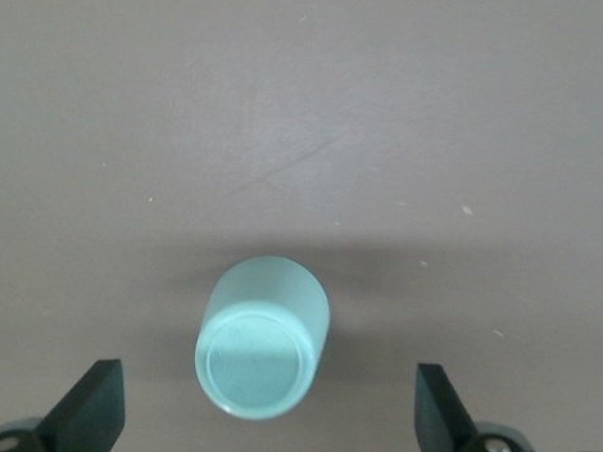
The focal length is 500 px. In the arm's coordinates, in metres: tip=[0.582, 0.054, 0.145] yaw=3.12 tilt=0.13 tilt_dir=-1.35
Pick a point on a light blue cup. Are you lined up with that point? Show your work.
Light blue cup: at (266, 324)
Going straight down, the gripper lands at: (286, 326)
Error right in the image: about -0.009 m
Error up in the image: about 0.001 m
Image right, in the arm's axes = (cos(yaw), sin(yaw)) = (cos(3.12), sin(3.12)) = (-1.000, 0.022)
Image up, in the arm's axes = (-sin(yaw), cos(yaw)) = (-0.022, -1.000)
Move = error right * image right + error up * image up = -0.009 * (-1.000, 0.022) + 0.001 * (-0.022, -1.000) = (0.009, -0.001) m
Target = tip + move = (0.582, 0.054) + (0.009, -0.001) = (0.591, 0.053) m
Length of the move = sqrt(0.009^2 + (-0.001)^2) = 0.009 m
Lined up (within 0.02 m)? 0.009 < 0.02, so yes
